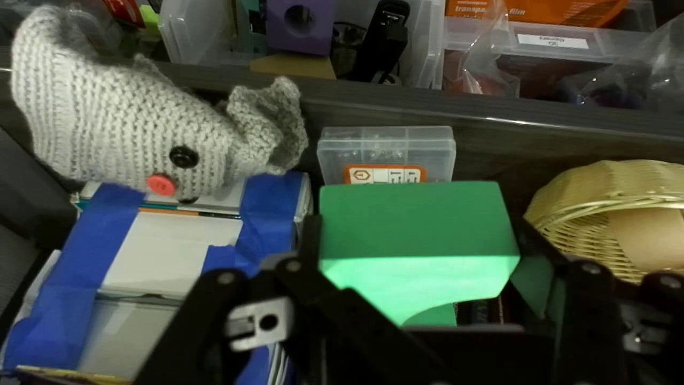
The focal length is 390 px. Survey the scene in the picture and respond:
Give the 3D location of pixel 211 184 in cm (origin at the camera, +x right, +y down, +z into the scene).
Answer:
(-9.2, -0.6, 27.5)

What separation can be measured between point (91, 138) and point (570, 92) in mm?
502

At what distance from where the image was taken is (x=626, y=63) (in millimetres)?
425

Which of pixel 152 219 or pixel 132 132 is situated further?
pixel 152 219

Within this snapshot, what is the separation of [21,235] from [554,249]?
0.596 m

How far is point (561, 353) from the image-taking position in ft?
0.252

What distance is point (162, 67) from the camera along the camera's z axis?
11.30 inches

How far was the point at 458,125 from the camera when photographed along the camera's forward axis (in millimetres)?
281

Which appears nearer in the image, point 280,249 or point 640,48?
point 280,249

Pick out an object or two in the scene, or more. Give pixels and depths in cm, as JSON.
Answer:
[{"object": "wicker basket", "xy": [599, 195], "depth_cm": 24.7}, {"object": "grey knitted toy", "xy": [128, 123], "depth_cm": 23.5}]

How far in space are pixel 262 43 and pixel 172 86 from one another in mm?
305

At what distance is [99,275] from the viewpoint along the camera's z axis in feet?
0.987

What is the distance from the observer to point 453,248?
14.0cm

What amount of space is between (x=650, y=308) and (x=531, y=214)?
183mm

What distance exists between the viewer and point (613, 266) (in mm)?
367

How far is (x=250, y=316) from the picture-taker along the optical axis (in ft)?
0.359

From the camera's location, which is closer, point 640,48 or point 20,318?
point 20,318

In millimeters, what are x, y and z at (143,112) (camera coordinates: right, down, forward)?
(-119, -48, 234)
